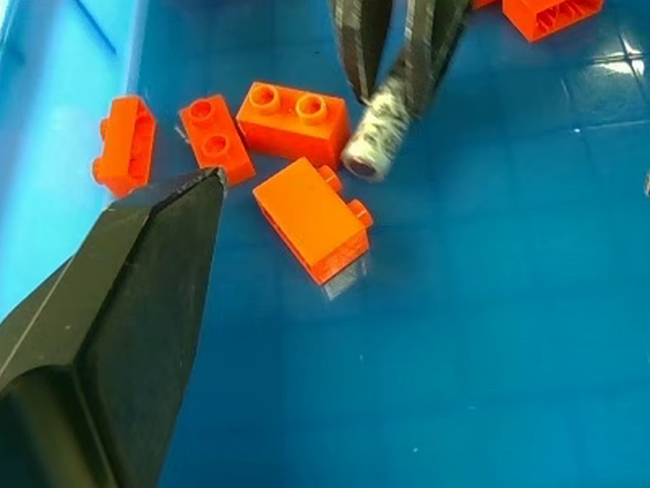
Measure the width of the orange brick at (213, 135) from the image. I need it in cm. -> 1.5 cm
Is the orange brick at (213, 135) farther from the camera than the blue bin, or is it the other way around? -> the orange brick
